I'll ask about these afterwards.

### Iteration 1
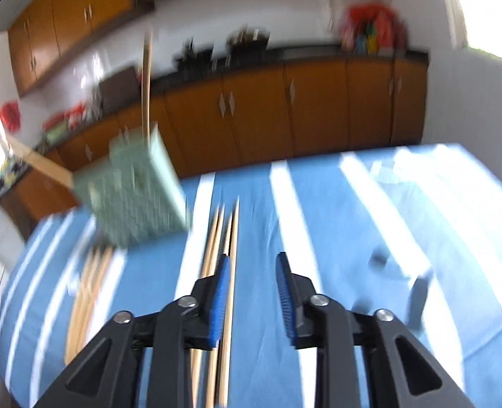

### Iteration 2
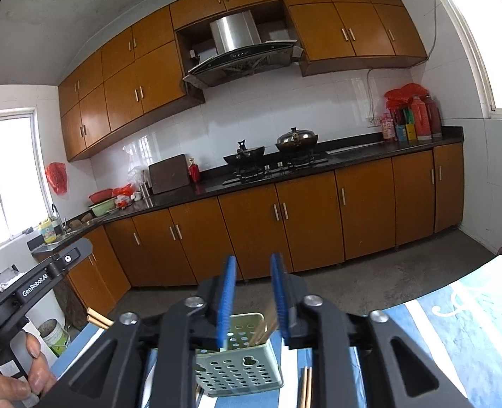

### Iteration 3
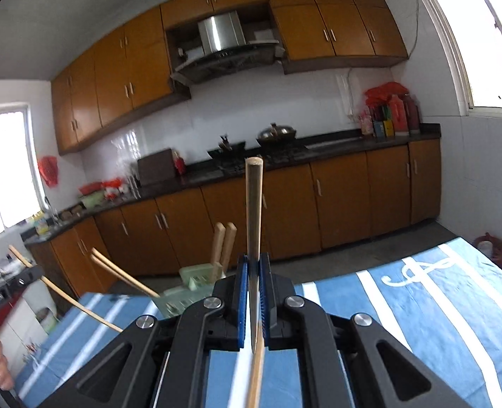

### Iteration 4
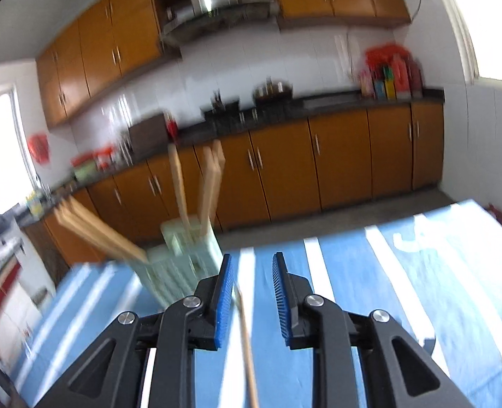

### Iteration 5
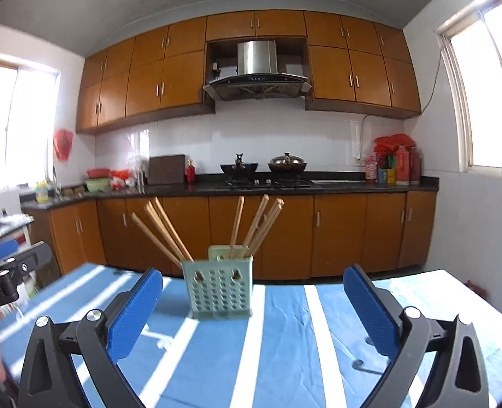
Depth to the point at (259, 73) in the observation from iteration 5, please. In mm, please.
1471 mm
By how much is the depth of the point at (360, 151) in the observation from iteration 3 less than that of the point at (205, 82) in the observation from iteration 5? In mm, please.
357 mm
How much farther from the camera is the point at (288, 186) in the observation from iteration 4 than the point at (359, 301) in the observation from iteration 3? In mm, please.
1106 mm
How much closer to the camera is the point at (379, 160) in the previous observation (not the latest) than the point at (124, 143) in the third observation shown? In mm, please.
692 mm
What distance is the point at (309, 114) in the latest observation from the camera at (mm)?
1942 mm
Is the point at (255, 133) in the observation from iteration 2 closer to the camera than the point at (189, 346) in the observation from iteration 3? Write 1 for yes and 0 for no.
0
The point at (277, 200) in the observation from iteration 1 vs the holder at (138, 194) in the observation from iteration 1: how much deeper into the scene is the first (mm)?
82 mm
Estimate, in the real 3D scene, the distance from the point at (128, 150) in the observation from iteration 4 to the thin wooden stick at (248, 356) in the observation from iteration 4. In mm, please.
2197 mm
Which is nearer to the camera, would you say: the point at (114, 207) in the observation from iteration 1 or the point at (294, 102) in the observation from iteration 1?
the point at (114, 207) in the observation from iteration 1
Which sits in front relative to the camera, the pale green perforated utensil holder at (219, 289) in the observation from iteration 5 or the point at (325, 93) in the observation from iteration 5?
the pale green perforated utensil holder at (219, 289) in the observation from iteration 5
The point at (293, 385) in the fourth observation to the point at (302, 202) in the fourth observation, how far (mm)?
1392 mm
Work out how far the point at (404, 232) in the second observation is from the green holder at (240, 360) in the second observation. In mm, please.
1564 mm
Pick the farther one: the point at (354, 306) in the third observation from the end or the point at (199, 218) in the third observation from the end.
the point at (199, 218) in the third observation from the end
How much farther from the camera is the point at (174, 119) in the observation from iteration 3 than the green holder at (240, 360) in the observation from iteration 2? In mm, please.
1681 mm
